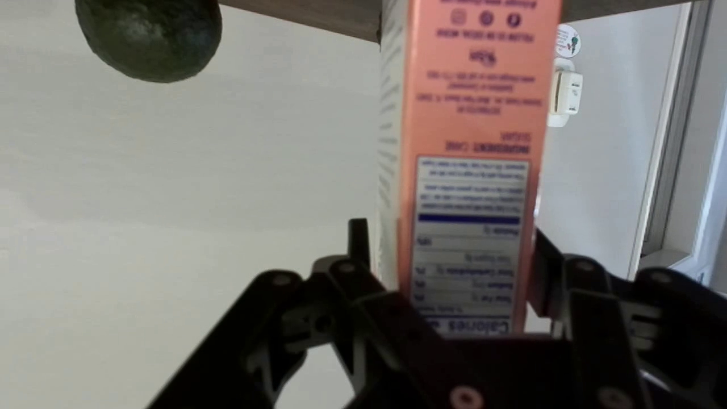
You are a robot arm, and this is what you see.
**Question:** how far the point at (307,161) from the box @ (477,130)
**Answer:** Approximately 0.390 m.

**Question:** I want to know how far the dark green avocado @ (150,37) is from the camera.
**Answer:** Approximately 0.195 m.

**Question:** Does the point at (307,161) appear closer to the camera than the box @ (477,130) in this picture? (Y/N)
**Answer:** N.

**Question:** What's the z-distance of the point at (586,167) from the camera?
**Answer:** Approximately 1.021 m.

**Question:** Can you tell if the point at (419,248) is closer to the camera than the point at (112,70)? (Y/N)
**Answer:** Y.

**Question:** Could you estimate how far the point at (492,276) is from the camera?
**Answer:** Approximately 0.137 m.

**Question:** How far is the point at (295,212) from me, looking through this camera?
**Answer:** Approximately 0.506 m.

